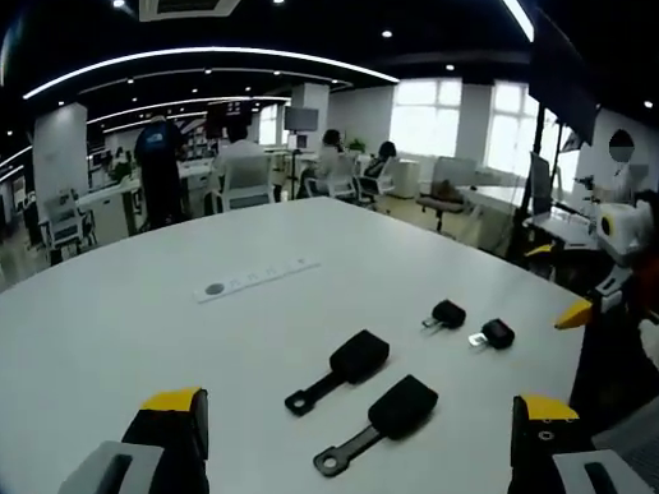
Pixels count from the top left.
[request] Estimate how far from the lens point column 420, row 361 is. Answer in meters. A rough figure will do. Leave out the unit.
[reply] 0.35
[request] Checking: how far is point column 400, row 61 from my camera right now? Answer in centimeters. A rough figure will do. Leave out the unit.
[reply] 396
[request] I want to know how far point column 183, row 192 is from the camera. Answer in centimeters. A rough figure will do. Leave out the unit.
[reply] 270
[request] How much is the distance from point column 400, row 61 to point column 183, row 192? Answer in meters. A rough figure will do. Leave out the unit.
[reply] 4.16
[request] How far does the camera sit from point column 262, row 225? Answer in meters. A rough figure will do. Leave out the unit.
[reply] 0.90
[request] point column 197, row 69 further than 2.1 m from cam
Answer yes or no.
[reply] yes
